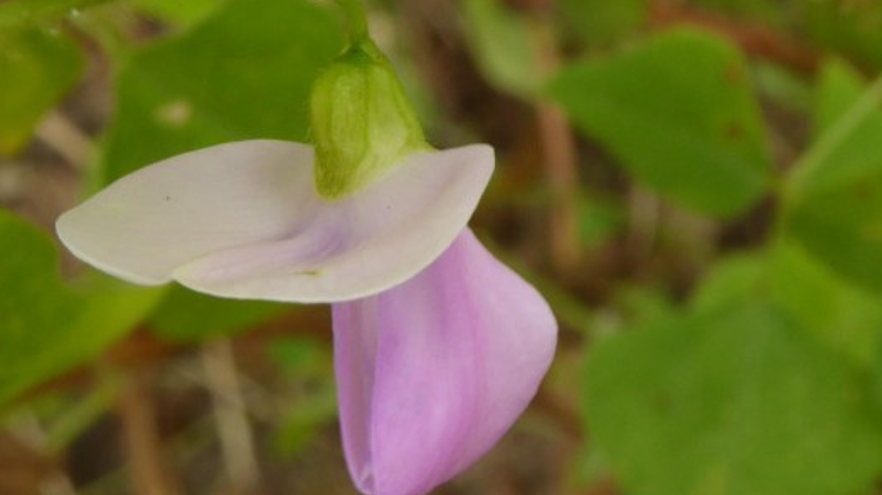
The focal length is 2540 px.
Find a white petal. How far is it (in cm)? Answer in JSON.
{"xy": [278, 223], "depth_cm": 13.2}
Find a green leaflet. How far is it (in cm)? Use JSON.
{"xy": [729, 431], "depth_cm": 20.5}
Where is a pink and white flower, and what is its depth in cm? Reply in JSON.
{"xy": [372, 278], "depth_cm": 12.1}
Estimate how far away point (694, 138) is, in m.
0.216
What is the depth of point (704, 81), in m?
0.211
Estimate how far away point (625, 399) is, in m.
0.210
